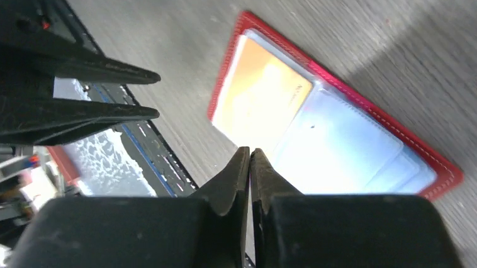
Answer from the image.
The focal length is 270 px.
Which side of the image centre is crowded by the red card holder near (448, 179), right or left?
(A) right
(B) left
A
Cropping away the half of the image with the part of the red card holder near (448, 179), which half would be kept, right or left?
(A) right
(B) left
B
